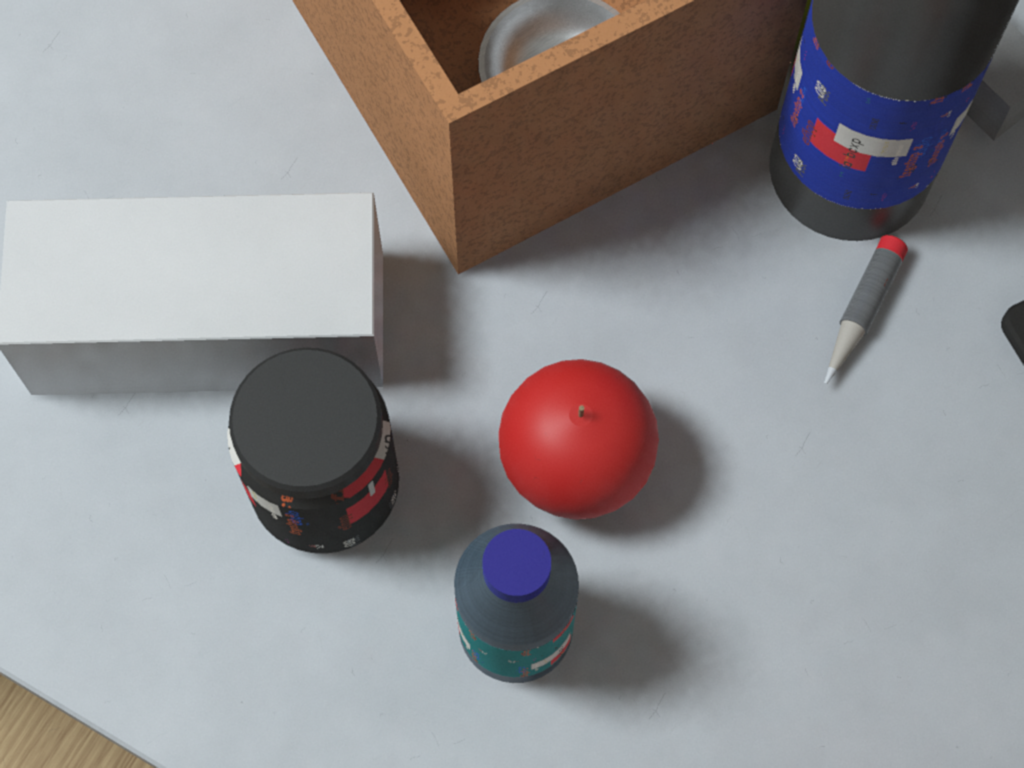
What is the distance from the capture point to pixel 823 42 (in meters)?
0.880

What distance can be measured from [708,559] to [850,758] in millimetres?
119

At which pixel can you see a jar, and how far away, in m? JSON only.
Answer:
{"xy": [314, 450], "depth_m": 0.872}

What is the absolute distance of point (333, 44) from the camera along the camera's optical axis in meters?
1.022

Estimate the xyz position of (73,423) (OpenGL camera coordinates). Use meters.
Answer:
(-0.226, -0.020, -0.987)

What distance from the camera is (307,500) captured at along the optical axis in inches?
34.70

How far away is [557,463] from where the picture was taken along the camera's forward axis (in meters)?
0.910

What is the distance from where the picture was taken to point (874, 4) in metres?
0.819

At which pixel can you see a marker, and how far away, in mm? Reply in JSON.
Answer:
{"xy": [867, 298], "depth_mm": 994}

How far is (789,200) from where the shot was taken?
40.10 inches

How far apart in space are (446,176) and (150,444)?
0.212m

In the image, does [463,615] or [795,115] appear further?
[795,115]

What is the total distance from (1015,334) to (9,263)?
0.511 meters

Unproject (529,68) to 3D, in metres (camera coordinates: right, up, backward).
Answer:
(0.008, 0.143, -0.866)

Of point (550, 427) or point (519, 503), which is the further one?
point (519, 503)

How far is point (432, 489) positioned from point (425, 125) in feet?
0.621

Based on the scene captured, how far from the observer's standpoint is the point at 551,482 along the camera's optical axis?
914 mm

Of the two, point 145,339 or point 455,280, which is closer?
point 145,339

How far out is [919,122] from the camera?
0.898 m
